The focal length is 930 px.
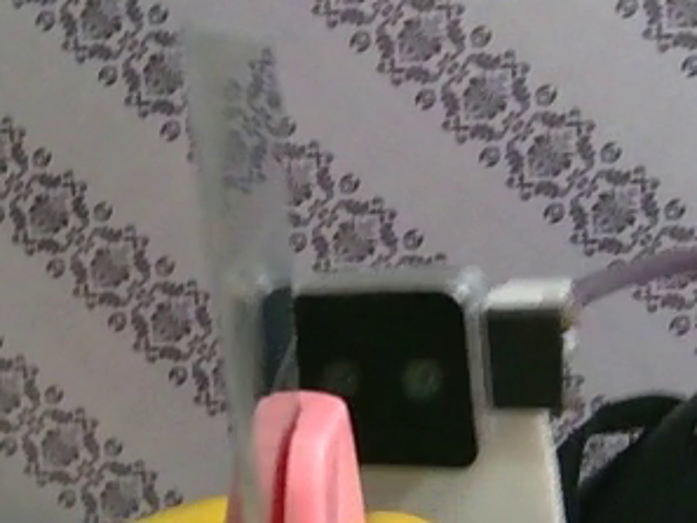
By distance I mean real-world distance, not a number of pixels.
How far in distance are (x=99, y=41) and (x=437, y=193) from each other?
26.1 cm

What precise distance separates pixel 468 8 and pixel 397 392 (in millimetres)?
471

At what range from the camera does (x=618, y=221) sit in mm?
649

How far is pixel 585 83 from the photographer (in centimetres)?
63.2

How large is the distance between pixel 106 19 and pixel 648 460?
1.641 ft

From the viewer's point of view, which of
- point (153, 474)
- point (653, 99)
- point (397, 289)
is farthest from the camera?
point (153, 474)

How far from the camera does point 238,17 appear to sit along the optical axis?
63.1cm

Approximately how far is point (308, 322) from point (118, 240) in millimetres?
482

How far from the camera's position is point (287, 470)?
0.068 metres

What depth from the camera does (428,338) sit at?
0.658ft

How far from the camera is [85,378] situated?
68.2 cm

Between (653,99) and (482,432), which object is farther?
(653,99)

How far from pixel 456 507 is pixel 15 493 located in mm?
580

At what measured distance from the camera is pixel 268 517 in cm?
6.6

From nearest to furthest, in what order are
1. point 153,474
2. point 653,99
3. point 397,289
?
point 397,289 → point 653,99 → point 153,474

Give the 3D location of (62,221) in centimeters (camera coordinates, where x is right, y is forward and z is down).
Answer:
(-20.9, 66.1, -2.9)

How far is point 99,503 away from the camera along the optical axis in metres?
0.698

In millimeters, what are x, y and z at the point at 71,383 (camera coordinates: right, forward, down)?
(-207, 683, 91)

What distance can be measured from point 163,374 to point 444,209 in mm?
238

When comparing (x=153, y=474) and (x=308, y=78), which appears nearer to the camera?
(x=308, y=78)

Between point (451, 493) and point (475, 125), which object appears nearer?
point (451, 493)

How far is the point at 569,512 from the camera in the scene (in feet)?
0.896

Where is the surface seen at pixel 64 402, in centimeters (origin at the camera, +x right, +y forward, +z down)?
(-21.3, 68.6, 10.6)
